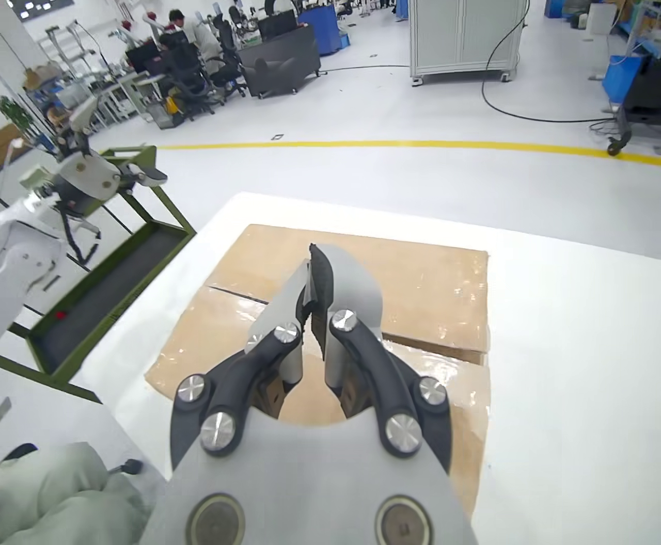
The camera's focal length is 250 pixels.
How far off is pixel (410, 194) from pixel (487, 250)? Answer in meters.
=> ~1.239 meters
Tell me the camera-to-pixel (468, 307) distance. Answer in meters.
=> ~0.214 meters
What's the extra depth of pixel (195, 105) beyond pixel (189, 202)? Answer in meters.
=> ~1.604 meters
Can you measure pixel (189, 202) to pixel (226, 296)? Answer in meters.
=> ~2.332 meters
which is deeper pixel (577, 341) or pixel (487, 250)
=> Pixel (487, 250)
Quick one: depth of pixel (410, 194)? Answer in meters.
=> ~1.557 meters
